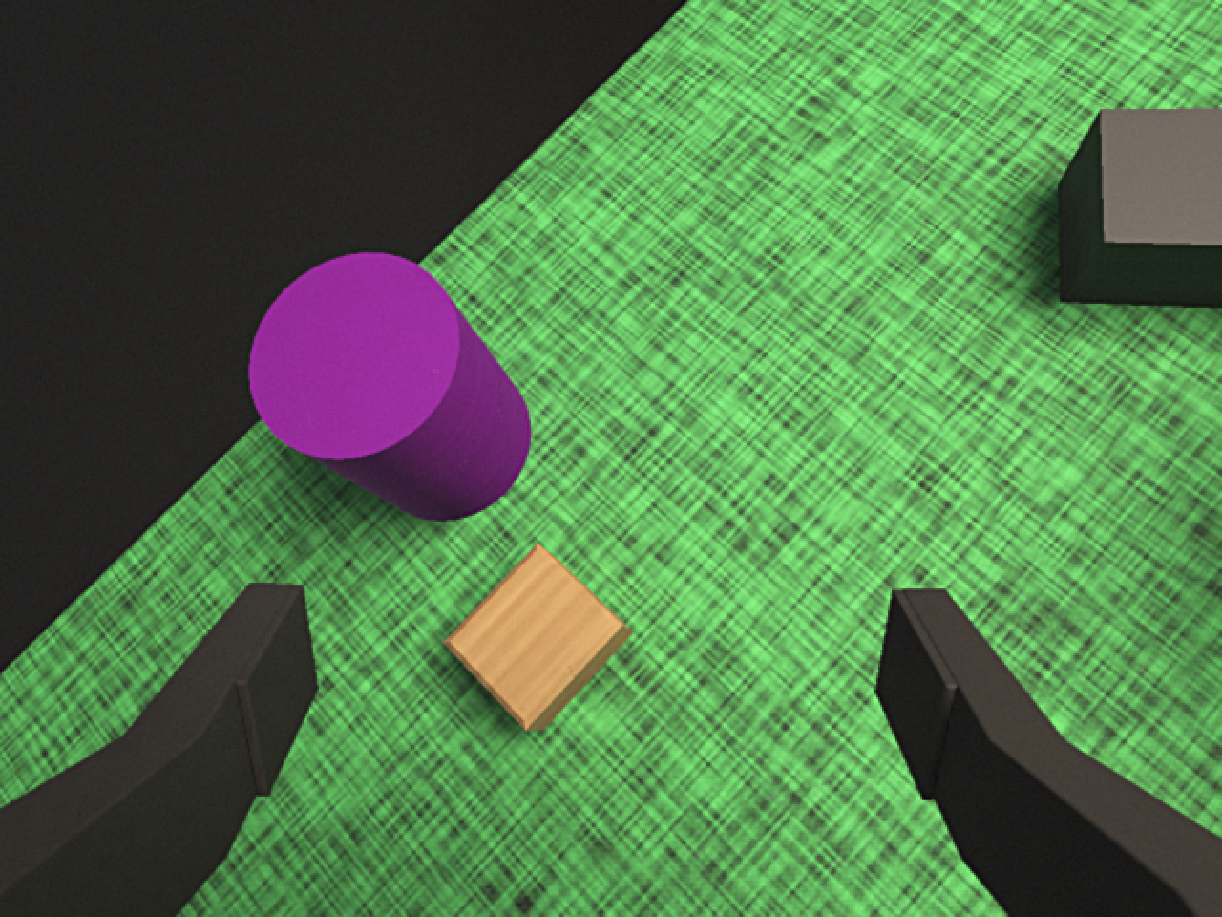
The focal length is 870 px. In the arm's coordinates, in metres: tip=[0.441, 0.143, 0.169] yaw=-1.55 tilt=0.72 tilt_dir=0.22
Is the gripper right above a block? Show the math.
Block: pixel (537, 639)
Spot straight below the gripper: (671, 673)
Offset right in the image ~ -0.029 m
Offset up in the image ~ 0.007 m
Image right, in the arm's axes = (cos(yaw), sin(yaw)) = (cos(-1.55), sin(-1.55)) = (0.021, -1.000)
Image up, in the arm's axes = (-sin(yaw), cos(yaw)) = (1.000, 0.021)
Move = offset right * image right + offset up * image up = -0.029 * (0.021, -1.000) + 0.007 * (1.000, 0.021) = (0.006, 0.029) m
Target = tip + move = (0.441, 0.143) + (0.006, 0.029) = (0.447, 0.172) m
Distance to move = sqrt(0.006**2 + 0.029**2) = 0.030 m
Lined up (within 0.02 m)? 0.030 >= 0.02, so no
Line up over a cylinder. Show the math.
Cylinder: pixel (390, 386)
Spot straight below the gripper: (671, 673)
Offset right in the image ~ -0.051 m
Offset up in the image ~ 0.054 m
Image right, in the arm's axes = (cos(yaw), sin(yaw)) = (cos(-1.55), sin(-1.55)) = (0.021, -1.000)
Image up, in the arm's axes = (-sin(yaw), cos(yaw)) = (1.000, 0.021)
Move = offset right * image right + offset up * image up = -0.051 * (0.021, -1.000) + 0.054 * (1.000, 0.021) = (0.053, 0.052) m
Target = tip + move = (0.441, 0.143) + (0.053, 0.052) = (0.494, 0.195) m
Distance to move = sqrt(0.053**2 + 0.052**2) = 0.074 m
Lined up before moving (within 0.02 m)? 0.074 >= 0.02, so no
